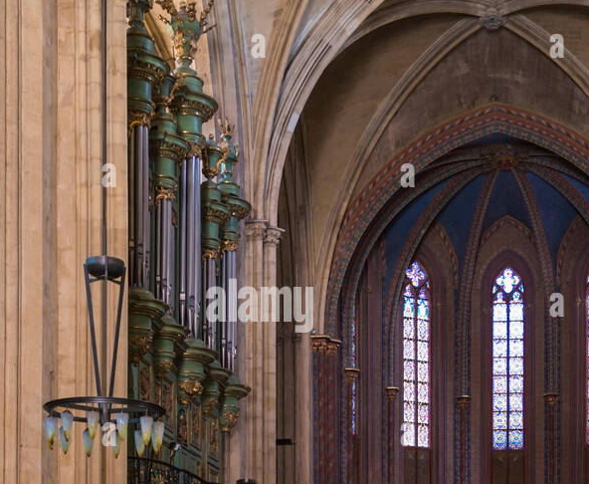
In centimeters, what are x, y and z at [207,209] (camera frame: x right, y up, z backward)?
(-132, 49, -2508)

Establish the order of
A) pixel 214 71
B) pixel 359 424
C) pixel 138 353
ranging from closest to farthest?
pixel 138 353 < pixel 214 71 < pixel 359 424

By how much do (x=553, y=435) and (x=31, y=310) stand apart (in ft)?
93.4

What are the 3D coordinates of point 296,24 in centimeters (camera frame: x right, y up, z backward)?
(4, 374, -2876)

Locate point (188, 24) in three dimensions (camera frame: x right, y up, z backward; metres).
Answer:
(-1.46, 2.98, -22.85)

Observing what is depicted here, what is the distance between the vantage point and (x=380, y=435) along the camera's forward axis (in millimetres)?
41727

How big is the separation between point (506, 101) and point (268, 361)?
9.95m

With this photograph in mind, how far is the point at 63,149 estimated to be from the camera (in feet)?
57.0

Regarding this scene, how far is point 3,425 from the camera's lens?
15520 mm

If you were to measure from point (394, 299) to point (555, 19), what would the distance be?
10899 mm

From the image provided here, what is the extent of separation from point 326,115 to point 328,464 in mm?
7821

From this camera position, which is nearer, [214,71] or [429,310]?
[214,71]

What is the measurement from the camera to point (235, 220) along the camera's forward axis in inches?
1044

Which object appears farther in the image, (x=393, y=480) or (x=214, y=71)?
(x=393, y=480)

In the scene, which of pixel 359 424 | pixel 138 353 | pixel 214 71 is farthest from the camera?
pixel 359 424

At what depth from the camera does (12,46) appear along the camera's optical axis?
1652 cm

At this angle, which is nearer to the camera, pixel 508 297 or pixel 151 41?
pixel 151 41

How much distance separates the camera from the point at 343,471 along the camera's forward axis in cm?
3876

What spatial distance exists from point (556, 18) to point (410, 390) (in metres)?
12.8

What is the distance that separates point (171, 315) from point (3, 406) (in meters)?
6.52

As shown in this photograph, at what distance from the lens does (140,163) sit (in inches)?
801

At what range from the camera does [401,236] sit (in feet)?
139

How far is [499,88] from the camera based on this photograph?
36408mm
